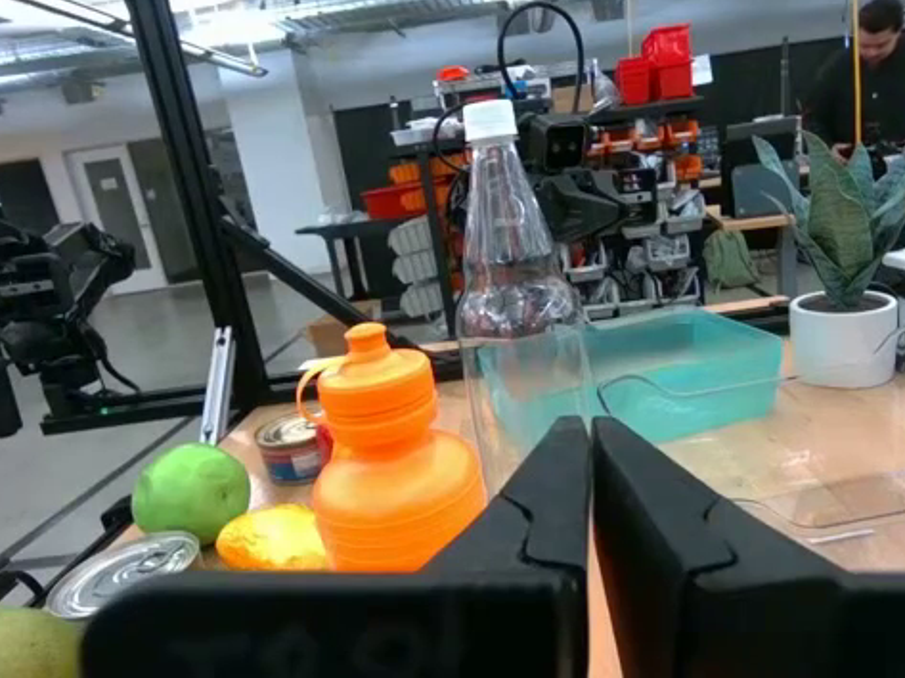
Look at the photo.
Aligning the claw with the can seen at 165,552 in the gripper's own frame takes 252 mm to the left and 227 mm down.
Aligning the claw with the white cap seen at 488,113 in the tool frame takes 31 mm to the left and 50 mm up.
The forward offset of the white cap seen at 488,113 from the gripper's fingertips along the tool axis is 294 mm.
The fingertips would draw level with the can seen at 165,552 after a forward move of 242 mm.
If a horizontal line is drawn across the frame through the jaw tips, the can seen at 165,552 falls below it.
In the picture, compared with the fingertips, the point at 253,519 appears lower.
